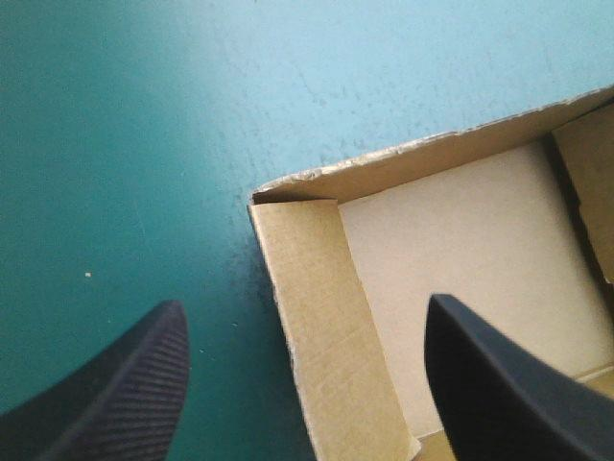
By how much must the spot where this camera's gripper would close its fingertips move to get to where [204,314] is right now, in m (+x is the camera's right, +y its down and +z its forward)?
(-0.073, 0.046, 0.224)

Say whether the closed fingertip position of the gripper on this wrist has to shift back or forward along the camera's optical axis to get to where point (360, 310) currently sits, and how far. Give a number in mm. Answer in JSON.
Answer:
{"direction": "forward", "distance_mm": 202}

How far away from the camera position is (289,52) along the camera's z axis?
372 mm

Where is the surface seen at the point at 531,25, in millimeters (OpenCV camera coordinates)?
(179, -143, 377)

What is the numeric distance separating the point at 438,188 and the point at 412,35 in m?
0.124

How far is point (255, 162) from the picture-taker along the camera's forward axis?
0.360 metres

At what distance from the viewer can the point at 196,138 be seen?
361 mm

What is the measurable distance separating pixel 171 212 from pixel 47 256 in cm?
9.3

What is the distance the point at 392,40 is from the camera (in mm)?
374

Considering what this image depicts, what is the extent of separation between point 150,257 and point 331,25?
0.226 meters

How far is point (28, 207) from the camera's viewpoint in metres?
0.352

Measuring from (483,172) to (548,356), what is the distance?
13.9 cm

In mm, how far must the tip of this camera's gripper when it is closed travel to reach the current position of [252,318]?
232

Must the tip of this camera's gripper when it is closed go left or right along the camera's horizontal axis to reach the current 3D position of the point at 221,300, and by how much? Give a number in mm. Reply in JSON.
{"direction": "left", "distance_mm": 61}

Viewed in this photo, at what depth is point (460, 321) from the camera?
0.100m

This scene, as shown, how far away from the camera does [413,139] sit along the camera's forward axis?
1.197ft

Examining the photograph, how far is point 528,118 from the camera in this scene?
26.8cm

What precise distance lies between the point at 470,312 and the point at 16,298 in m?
0.341

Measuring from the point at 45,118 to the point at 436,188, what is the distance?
0.981 feet

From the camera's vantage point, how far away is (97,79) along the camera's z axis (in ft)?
1.200

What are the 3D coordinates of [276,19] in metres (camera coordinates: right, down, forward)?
(-0.021, -0.147, 0.375)

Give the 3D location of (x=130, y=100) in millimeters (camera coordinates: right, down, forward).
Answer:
(-131, -81, 364)
